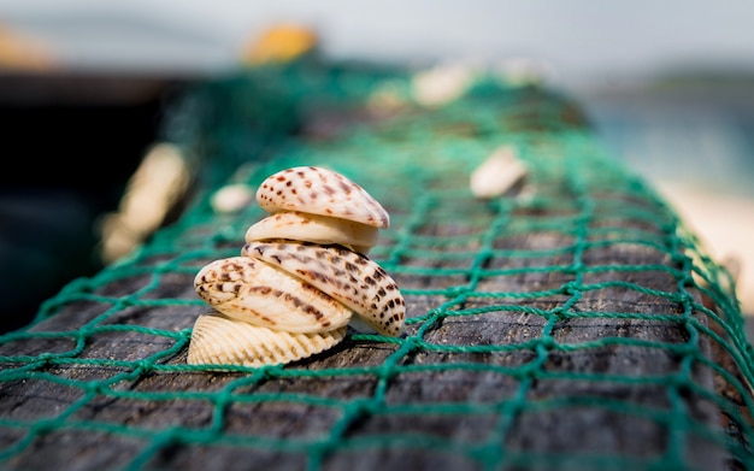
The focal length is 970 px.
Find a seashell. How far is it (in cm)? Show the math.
Pixel: (267, 296)
Endpoints: (196, 275), (348, 321)
Apparent size = √((348 - 196)² + (321 - 275)²) = 159 px
Physical size ≈ 4.3 cm
Depth = focal length × physical size / apparent size = 970 × 4.3 / 159 = 26.2 cm
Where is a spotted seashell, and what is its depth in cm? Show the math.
Pixel: (340, 278)
Endpoints: (249, 242), (404, 311)
Apparent size = √((404 - 249)² + (311 - 242)²) = 170 px
Physical size ≈ 4.6 cm
Depth = focal length × physical size / apparent size = 970 × 4.6 / 170 = 26.2 cm
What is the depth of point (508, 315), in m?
0.292
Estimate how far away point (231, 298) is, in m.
0.263
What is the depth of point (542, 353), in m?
0.256
